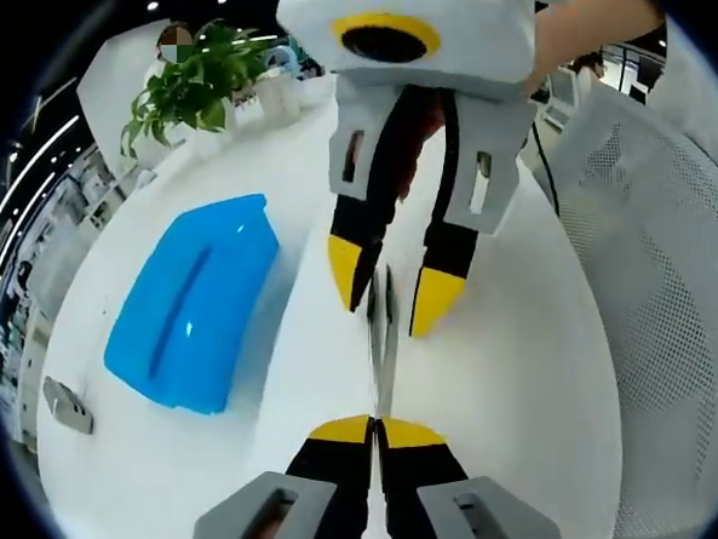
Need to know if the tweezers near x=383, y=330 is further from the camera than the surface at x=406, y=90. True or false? true
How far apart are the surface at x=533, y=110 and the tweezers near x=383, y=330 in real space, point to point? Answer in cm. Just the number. 14.4
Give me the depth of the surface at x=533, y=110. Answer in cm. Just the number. 6.7
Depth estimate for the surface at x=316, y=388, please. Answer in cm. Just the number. 13.9
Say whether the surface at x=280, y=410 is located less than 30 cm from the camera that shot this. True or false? true
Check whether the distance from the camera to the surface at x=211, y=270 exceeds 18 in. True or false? false
